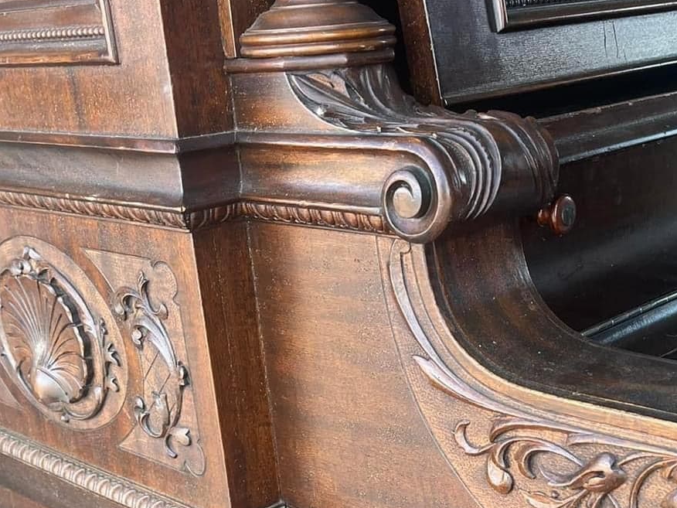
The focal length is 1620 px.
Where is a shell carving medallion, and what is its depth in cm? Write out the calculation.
Pixel: (51, 337)
Endpoints: (1, 245), (100, 421)
Size in pixels = √((100 − 1)² + (421 − 245)²) = 202 px
True size ≈ 12.7 cm
Distance = focal length × true size ÷ size in pixels = 1620 × 12.7 ÷ 202 = 101.9 cm
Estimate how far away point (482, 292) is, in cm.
83.5
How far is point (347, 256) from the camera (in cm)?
85.9
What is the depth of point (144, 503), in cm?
99.7
